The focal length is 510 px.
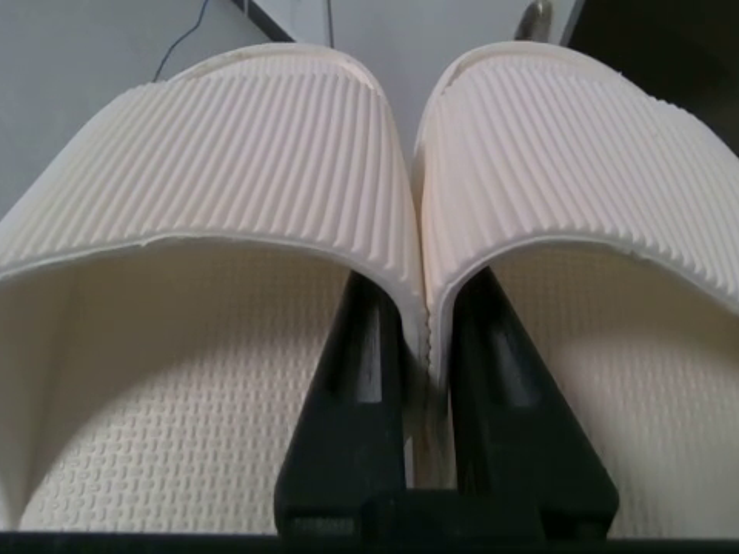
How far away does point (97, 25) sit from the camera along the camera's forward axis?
151.9 cm

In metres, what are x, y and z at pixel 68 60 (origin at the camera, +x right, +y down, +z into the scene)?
(-0.869, -0.625, 1.461)

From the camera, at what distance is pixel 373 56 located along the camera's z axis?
1.686ft

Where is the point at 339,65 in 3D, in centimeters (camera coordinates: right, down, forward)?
(-1.0, -7.1, 16.9)

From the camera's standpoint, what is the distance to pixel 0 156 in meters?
1.333

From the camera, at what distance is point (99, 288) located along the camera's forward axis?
0.432 ft

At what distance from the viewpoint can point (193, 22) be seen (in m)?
1.501

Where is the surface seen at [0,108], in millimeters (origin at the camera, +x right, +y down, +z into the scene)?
(-1018, -466, 1402)

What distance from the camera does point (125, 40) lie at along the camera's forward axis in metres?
1.485

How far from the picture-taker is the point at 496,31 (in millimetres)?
364

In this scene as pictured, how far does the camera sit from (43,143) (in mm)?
1337

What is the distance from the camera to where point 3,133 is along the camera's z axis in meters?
1.364

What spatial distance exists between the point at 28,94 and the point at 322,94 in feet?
5.435
